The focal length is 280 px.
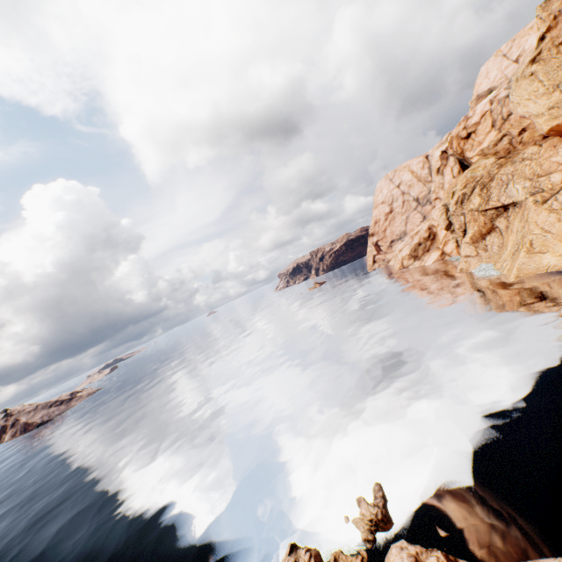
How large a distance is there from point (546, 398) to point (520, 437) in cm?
351

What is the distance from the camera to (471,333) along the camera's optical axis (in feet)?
87.7

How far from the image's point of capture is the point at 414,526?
1286 cm

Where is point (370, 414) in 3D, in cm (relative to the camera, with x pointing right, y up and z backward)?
(699, -1044, -2205)

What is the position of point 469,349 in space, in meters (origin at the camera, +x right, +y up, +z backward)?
(16.24, -5.94, -24.23)

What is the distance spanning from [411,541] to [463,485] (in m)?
3.71

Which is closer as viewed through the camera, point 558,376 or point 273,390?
point 558,376

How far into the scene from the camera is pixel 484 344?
2397 cm

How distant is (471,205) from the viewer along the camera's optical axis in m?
44.9

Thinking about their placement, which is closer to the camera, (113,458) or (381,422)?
(381,422)

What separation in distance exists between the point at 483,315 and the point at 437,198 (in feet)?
174

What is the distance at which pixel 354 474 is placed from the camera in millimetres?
17203

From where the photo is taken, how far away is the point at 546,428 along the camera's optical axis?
47.3 ft

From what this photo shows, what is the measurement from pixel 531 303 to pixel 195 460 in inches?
1412

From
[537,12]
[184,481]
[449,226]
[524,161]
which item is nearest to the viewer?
[184,481]

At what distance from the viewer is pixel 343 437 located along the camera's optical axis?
820 inches

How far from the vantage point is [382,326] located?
39.2m

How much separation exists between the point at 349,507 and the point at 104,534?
2137 cm

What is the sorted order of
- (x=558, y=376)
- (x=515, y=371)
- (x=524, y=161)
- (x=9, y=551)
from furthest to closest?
(x=524, y=161) → (x=9, y=551) → (x=515, y=371) → (x=558, y=376)

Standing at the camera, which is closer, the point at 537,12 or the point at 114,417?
the point at 537,12

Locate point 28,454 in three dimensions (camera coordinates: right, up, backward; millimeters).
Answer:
(-57612, -39577, -64125)

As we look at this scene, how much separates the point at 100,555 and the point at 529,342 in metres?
35.7

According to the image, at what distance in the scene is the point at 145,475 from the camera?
29281mm
